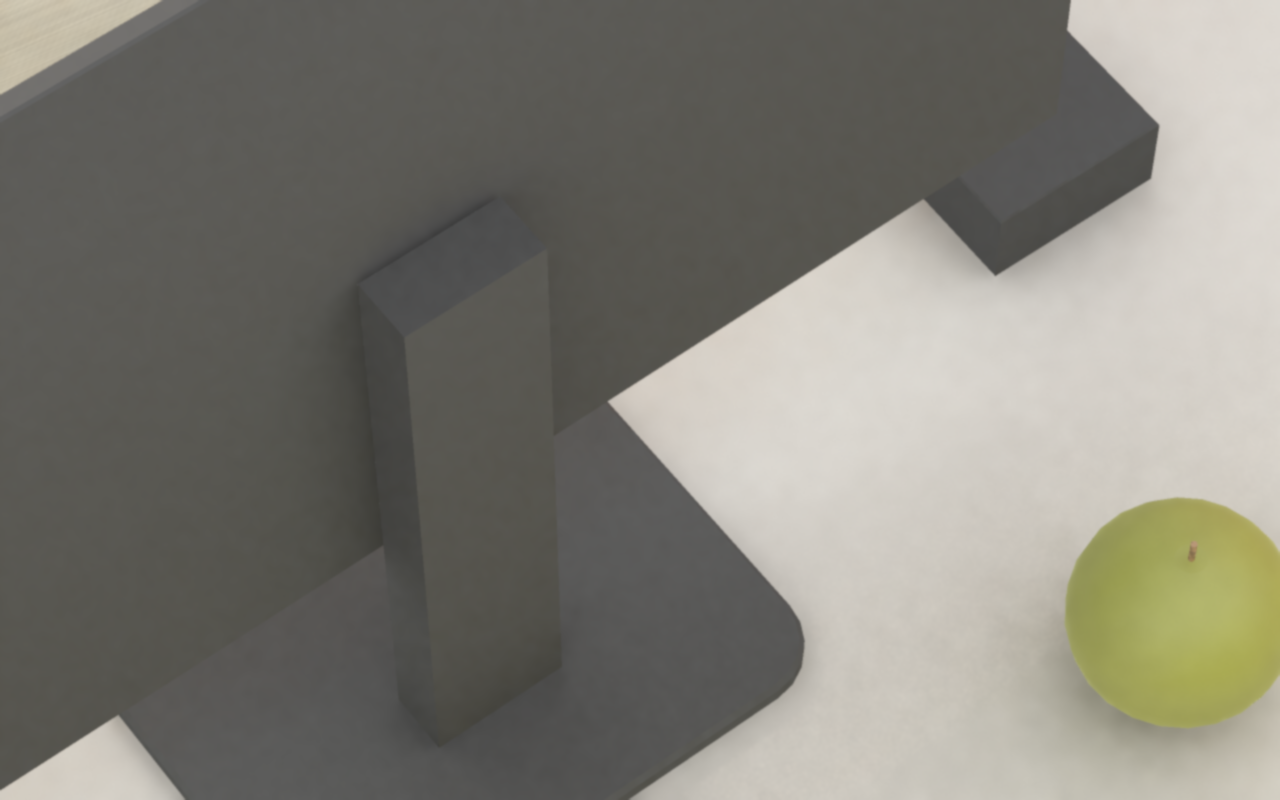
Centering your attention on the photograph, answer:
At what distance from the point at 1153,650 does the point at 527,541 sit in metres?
0.22

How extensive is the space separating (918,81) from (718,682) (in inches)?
9.35

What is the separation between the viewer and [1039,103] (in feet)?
5.41

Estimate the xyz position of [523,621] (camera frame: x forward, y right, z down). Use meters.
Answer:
(1.618, -0.041, 0.078)

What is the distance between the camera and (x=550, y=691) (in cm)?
166.0

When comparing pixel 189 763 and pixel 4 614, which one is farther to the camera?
pixel 189 763

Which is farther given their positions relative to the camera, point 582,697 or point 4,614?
point 582,697

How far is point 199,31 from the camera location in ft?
4.20

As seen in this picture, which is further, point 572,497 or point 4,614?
point 572,497

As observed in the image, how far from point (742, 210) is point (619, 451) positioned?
178 mm

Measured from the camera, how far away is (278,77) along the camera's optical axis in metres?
1.32

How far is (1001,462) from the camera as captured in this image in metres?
1.72

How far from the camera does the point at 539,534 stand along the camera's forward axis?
5.173ft

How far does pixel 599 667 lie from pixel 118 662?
0.728 feet

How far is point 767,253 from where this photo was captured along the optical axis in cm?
159.7

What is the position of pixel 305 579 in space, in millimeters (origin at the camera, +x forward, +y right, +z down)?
(1550, -113, 61)

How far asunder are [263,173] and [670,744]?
14.65 inches

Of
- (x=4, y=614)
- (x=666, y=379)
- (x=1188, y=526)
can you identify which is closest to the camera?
(x=4, y=614)

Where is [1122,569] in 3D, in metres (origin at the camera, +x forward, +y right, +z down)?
(1.616, 0.170, 0.060)

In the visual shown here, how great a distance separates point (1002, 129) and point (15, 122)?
19.47 inches

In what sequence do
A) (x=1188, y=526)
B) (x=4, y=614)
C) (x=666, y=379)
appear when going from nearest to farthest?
(x=4, y=614) → (x=1188, y=526) → (x=666, y=379)

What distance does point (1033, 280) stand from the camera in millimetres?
1767

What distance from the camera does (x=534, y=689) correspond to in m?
1.66
